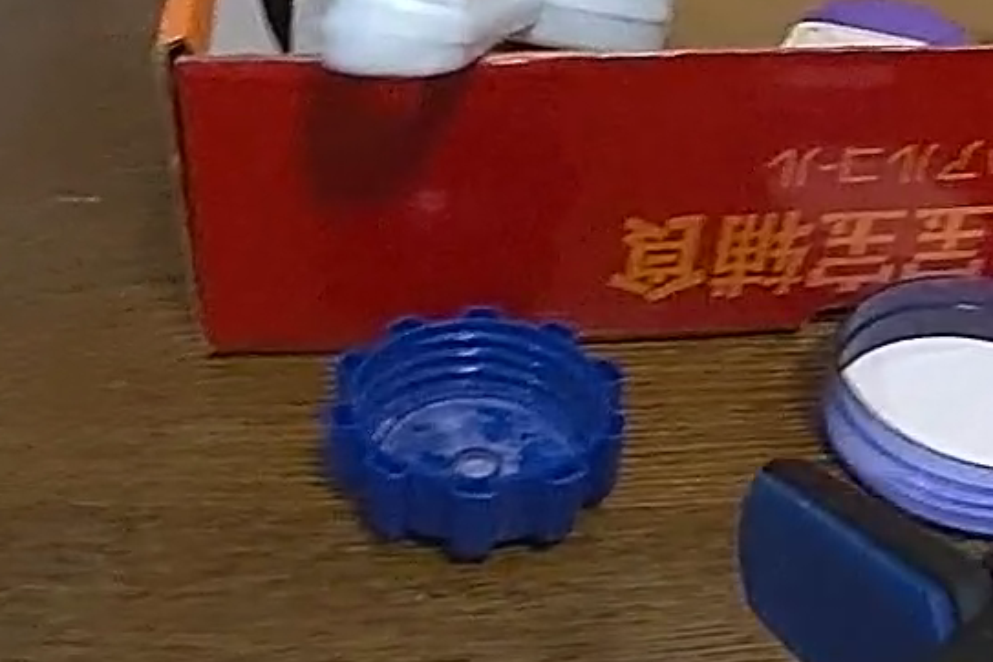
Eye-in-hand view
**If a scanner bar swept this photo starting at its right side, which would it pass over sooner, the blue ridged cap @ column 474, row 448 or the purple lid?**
The purple lid.

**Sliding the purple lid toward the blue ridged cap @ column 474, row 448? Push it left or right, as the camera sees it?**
Left.

